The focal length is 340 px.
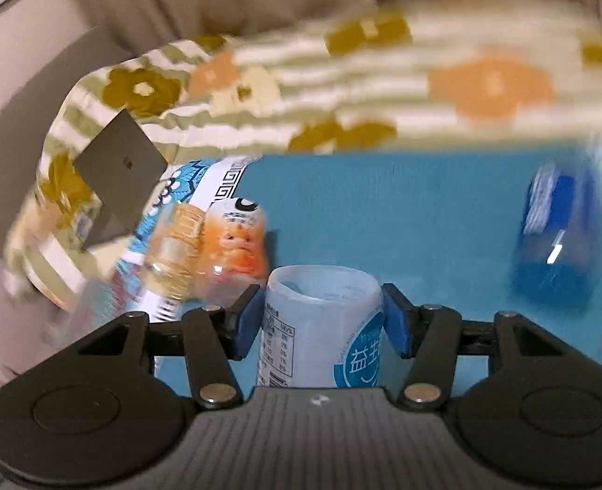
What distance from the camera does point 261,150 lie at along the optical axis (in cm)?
77.2

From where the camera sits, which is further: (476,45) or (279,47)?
(279,47)

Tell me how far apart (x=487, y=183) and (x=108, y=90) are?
49.91 inches

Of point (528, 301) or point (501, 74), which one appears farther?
point (501, 74)

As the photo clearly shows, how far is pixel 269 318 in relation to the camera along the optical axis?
0.13 m

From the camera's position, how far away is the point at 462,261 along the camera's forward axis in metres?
0.26

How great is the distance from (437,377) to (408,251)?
0.23 meters

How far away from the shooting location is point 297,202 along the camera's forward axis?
1.179 ft

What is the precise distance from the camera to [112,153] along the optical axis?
2.386 ft

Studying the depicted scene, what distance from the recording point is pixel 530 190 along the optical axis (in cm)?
21.8

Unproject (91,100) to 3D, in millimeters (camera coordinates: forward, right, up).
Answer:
(1019, -775, 501)

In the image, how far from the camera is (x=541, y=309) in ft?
0.68

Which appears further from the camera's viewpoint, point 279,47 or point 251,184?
point 279,47

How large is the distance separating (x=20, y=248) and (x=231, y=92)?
0.88 m

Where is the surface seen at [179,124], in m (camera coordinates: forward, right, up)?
(0.998, -0.384, 0.368)

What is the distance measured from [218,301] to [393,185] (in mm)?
195

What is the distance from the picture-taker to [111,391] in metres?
0.06

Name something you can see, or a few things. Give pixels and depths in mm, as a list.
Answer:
- teal mat [384, 212]: 313 mm
- dark blue cup [556, 240]: 174 mm
